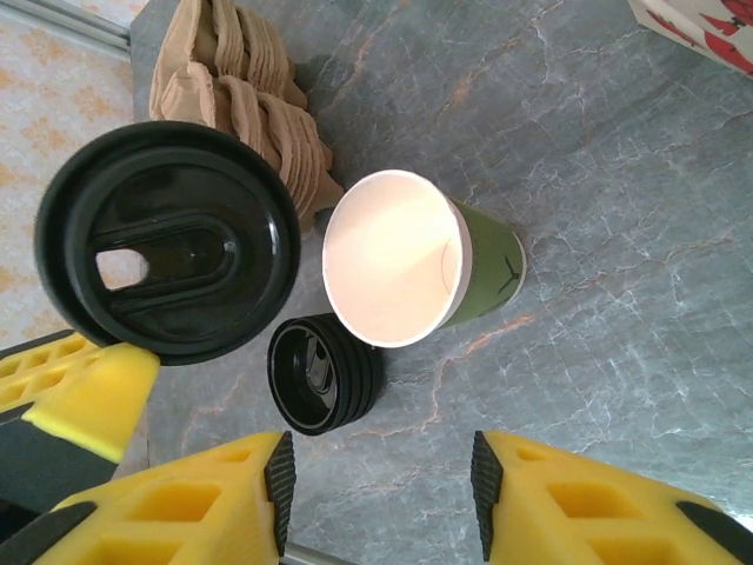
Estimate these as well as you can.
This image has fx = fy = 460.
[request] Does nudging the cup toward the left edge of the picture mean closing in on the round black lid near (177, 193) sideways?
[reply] Yes.
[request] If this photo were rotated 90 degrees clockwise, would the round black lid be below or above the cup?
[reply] Above.
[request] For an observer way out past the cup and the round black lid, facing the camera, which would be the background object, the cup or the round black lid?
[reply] The round black lid.
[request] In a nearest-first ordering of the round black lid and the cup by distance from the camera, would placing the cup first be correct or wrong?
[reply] Wrong.
